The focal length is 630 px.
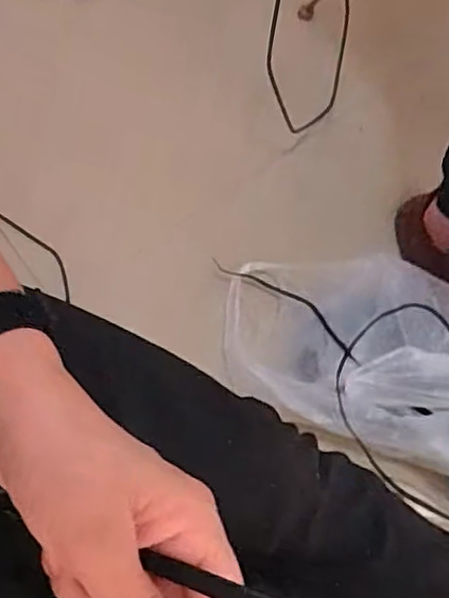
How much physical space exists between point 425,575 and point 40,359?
47.3cm

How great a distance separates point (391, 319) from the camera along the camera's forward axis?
2.605ft

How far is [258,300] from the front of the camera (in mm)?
853

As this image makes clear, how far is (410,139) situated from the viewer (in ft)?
3.776

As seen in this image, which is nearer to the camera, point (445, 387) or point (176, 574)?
point (176, 574)

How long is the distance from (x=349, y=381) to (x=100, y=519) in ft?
1.870

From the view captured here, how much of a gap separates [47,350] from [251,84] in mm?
1049

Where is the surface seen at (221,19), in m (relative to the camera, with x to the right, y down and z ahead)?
(-0.016, -0.474, 1.145)

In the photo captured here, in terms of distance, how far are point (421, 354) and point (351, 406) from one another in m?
0.094

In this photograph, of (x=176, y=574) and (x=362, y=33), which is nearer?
(x=176, y=574)

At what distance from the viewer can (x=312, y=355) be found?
2.604 ft

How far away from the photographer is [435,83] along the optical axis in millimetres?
1078

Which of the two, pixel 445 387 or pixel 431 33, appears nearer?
pixel 445 387

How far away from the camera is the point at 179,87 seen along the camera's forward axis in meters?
1.258

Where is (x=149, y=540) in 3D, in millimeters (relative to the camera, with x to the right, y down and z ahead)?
(-28, 90, 228)

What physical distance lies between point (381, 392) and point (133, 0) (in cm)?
80.9

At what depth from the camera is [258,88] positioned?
120.4cm

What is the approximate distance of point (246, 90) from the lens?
4.000 feet

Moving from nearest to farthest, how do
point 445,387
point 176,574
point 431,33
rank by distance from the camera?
point 176,574 → point 445,387 → point 431,33

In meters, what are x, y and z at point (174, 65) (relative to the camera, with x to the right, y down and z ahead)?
(-0.102, -0.434, 1.229)

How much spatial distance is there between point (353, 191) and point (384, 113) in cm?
13.9

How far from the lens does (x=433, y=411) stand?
765mm

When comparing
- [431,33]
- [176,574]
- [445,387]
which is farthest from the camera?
[431,33]
